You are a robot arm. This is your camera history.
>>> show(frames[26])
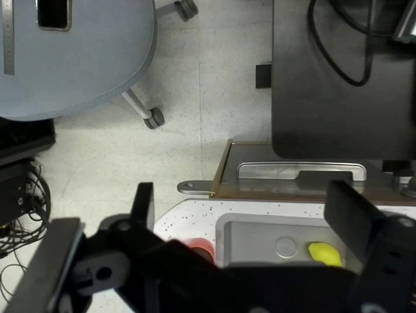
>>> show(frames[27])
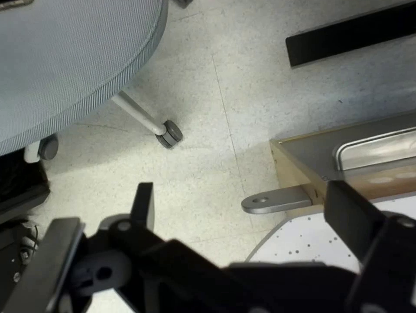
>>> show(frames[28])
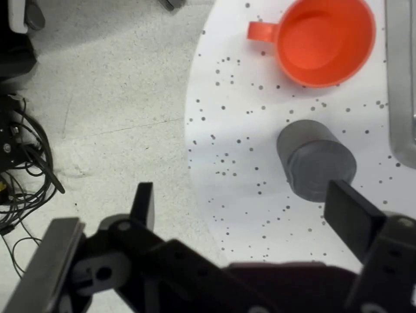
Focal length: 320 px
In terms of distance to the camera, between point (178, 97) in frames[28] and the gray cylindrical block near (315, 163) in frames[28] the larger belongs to point (178, 97) in frames[28].
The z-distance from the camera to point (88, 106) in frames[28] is 873 mm.
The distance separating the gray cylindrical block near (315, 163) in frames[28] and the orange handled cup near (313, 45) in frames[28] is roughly 90 mm.
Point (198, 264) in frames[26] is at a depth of 88 mm.
